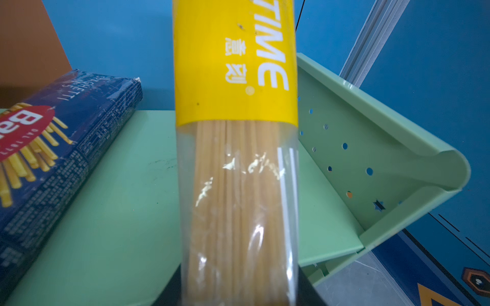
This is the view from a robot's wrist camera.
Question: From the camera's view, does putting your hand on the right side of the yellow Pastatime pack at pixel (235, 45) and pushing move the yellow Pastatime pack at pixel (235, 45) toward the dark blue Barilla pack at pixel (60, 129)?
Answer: Yes.

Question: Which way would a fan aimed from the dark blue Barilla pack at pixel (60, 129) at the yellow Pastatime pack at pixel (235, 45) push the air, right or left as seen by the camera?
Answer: Right.

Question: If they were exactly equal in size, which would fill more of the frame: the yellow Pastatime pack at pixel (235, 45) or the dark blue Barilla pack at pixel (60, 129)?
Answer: The yellow Pastatime pack.

